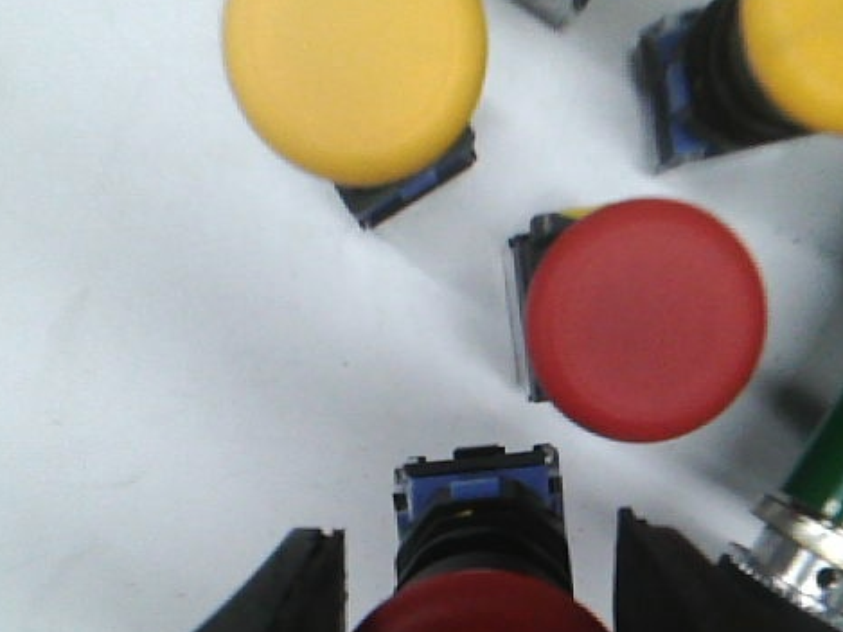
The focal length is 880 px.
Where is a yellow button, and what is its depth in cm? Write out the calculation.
Position in the image: (358, 85)
Edge pixels: (234, 90), (479, 90)
Size in the image = 479 − 234 = 245 px
Real size ≈ 3.6 cm
Depth = focal length × real size / size in the image = 880 × 3.6 / 245 = 12.9 cm
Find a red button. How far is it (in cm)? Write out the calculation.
Position in the image: (646, 313)
Edge pixels: (645, 200), (645, 440)
Size in the image = 440 − 200 = 240 px
Real size ≈ 3.8 cm
Depth = focal length × real size / size in the image = 880 × 3.8 / 240 = 13.9 cm
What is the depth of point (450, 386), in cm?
21.3
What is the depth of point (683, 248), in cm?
13.6
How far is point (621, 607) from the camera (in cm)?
12.8
